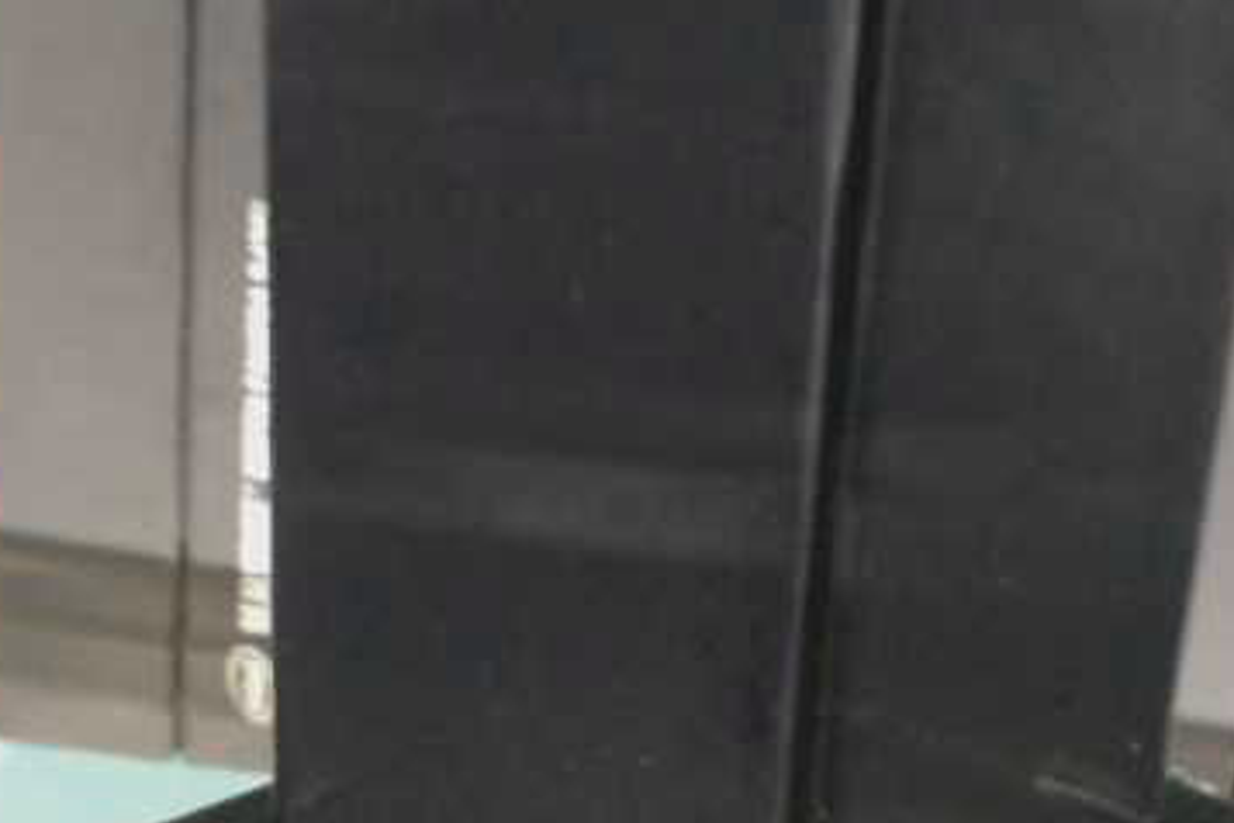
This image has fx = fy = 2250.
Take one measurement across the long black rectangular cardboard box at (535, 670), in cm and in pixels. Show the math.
Actual span ~ 2.8 cm
Endpoints: (281, 670), (796, 670)
Span in the image = 796 - 281 = 515 px
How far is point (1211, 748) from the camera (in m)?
0.323
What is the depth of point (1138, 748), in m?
0.125
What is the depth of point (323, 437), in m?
0.117
